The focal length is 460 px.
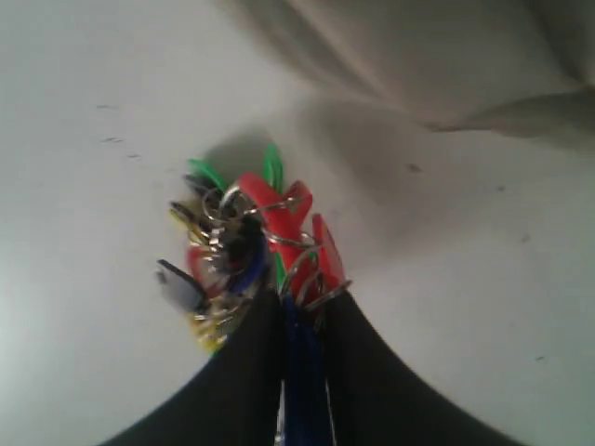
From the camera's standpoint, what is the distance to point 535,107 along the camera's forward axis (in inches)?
7.29

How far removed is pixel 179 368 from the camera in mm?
260

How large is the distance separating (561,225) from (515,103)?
0.058m

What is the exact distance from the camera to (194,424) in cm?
6.4

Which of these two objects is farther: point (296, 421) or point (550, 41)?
point (550, 41)

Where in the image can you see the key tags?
(250, 261)

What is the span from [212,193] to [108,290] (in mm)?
90

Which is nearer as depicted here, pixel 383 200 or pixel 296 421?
pixel 296 421

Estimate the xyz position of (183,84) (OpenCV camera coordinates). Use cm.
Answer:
(-5.3, -5.6, 21.6)

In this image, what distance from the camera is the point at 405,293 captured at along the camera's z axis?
0.221 m

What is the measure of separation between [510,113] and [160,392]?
235 millimetres

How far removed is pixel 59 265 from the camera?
0.256 meters

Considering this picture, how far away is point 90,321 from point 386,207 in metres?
0.179

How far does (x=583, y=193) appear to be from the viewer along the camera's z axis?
19.5 centimetres

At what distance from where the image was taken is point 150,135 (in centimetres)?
22.6

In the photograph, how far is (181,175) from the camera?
228 mm

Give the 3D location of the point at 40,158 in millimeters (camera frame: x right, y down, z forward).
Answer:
(-133, -23, 241)
